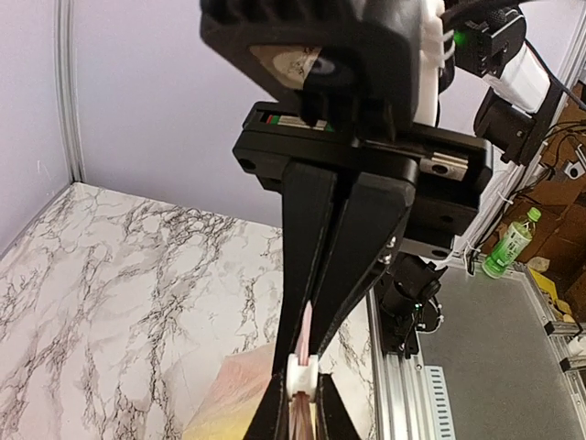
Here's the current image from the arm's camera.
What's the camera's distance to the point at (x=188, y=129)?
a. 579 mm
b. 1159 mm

a

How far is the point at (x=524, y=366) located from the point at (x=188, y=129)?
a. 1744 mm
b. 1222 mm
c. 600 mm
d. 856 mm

d

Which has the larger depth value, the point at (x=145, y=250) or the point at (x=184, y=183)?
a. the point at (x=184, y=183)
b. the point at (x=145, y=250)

a

